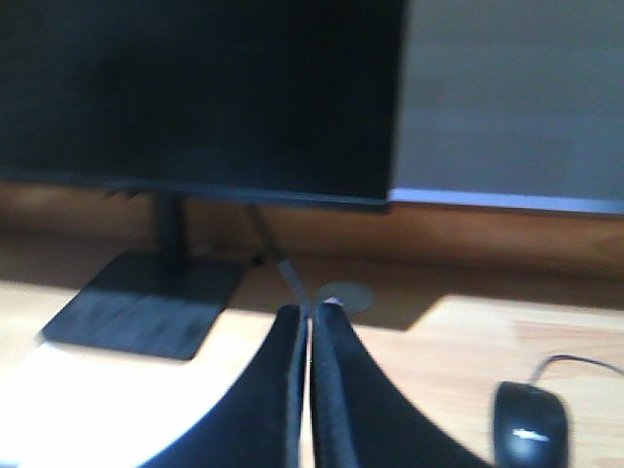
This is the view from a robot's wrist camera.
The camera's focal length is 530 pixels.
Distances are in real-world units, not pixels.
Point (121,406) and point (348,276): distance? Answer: Estimated: 12 in.
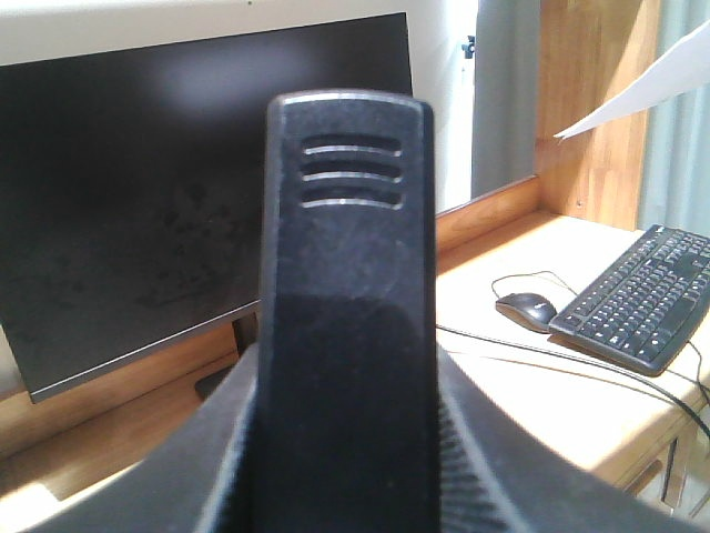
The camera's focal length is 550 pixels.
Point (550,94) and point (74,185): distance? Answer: Estimated: 39 in.
